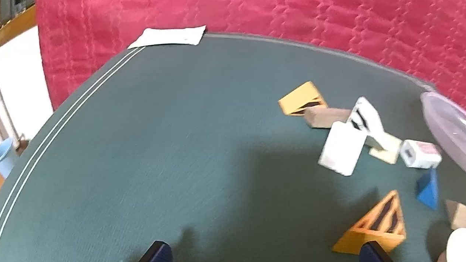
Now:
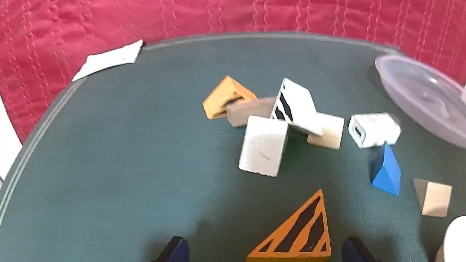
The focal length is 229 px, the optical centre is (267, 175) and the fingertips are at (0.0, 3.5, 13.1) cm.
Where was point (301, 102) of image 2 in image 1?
[373, 119]
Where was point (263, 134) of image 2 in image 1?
[346, 139]
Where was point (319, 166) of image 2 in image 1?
[380, 175]
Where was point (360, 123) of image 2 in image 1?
[412, 147]
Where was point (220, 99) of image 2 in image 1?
[300, 100]
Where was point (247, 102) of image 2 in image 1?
[323, 108]
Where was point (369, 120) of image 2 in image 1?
[418, 146]
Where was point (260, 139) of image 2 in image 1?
[341, 143]
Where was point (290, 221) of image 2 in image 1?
[375, 208]
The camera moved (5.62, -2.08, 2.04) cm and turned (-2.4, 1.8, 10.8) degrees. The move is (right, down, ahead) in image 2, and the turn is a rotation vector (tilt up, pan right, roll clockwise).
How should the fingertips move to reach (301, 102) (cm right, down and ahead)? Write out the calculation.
Match in image 1: (373, 119)
Lens distortion: too large to triangulate
Depth ≈ 18.6 cm
Right of the camera ≈ 3.0 cm
Down from the camera ≈ -6.3 cm
From the fingertips = (right, down, depth) − fingertips = (3.0, -6.3, 18.6) − (0.0, 3.5, 13.1) = (3.0, -9.8, 5.5) cm
Between the fingers? no
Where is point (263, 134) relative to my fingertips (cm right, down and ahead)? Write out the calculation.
Match in image 1: (346, 139)
Lens distortion: small
With the camera's turn undone = (346, 139) rotated by (2.4, -1.8, -10.8) degrees = (330, 116)
Shift in x = 330 − 263 = 67 px
Pixels from centre = 330 − 267 = 63 px
Depth = (focal length × move right − pixels from centre × move ahead) ÷ shift = (229 × 5.62 − 63 × 2.04) ÷ 67 = (1286.98 − 128.52) ÷ 67 = 1158.46 ÷ 67 = 17.3 cm
Right of the camera = (x − centre x) × depth ÷ focal length = (263 − 267) × 17.3 ÷ 229 = -0.3 cm
Down from the camera = (y − centre y) × depth ÷ focal length = (134 − 175) × 17.3 ÷ 229 = -3.1 cm
From the fingertips = (right, down, depth) − fingertips = (-0.3, -3.1, 17.3) − (0.0, 3.5, 13.1) = (-0.3, -6.6, 4.2) cm
Between the fingers? no
